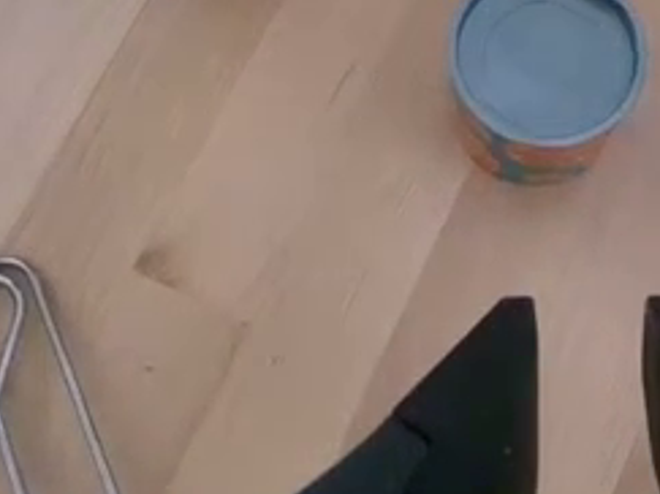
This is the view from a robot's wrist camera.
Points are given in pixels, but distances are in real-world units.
From the spot at (384, 166) to the spot at (156, 242) it is 8.5 cm.
Going straight from the spot at (270, 215) to the spot at (558, 218) covers 10.4 cm.
The camera is separated from the spot at (558, 218) by 31.4 cm.
